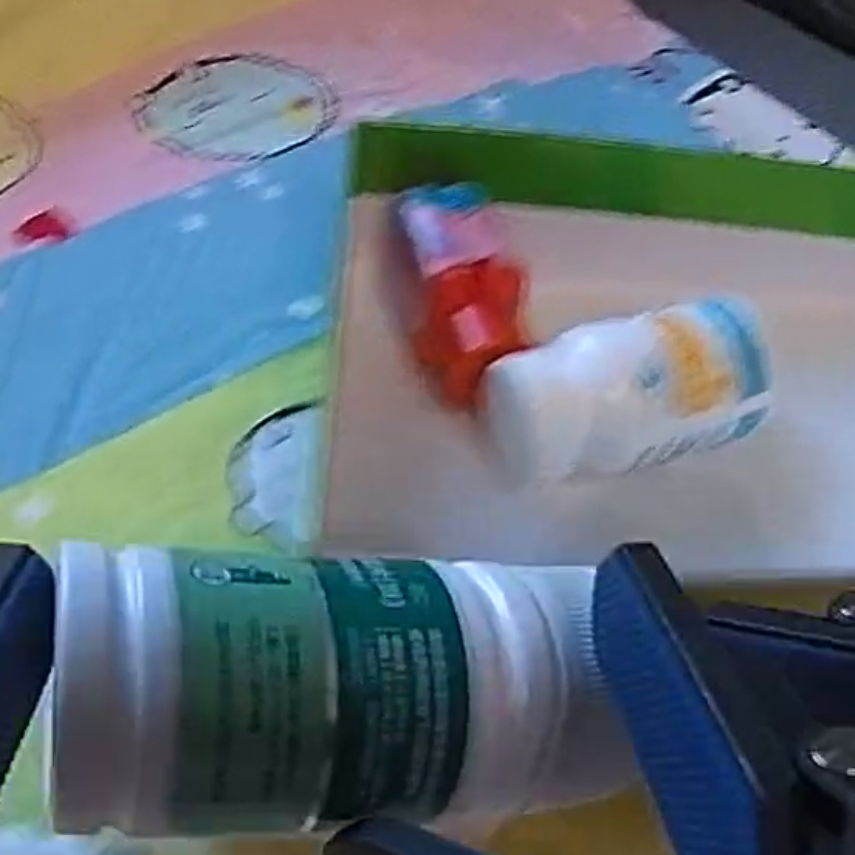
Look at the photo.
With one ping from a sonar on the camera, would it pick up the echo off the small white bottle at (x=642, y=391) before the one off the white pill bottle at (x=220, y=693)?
no
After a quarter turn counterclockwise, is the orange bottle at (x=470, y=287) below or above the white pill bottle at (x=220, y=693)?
above
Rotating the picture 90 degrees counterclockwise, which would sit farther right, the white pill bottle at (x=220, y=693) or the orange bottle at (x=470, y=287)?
the white pill bottle
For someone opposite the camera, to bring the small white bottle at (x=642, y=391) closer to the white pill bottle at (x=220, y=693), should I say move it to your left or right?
right
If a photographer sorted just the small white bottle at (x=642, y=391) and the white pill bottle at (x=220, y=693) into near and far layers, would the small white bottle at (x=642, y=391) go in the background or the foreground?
the background
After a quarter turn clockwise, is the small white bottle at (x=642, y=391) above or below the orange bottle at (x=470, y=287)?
below
